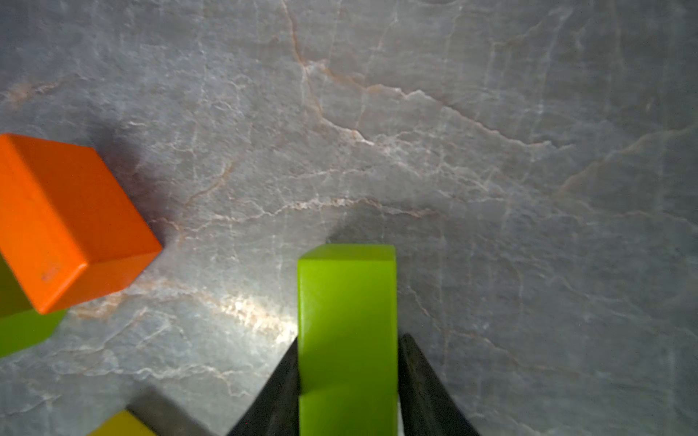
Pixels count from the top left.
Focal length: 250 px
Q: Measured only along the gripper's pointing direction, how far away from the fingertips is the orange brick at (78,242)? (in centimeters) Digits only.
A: 1.0
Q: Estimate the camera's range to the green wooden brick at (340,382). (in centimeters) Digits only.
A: 7.4
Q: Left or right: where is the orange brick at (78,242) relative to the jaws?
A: left
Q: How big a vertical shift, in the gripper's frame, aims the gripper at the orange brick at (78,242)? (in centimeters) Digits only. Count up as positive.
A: +4.0
